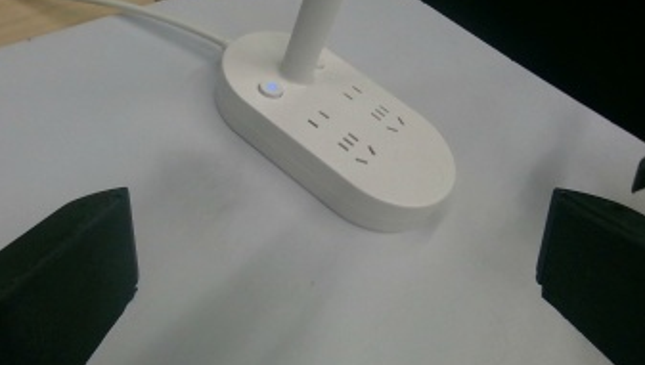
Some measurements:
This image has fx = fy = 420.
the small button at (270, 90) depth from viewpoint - 10 inches
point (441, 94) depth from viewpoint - 15 inches
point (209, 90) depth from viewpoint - 11 inches
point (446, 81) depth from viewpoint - 16 inches
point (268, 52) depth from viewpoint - 11 inches
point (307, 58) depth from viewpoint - 10 inches
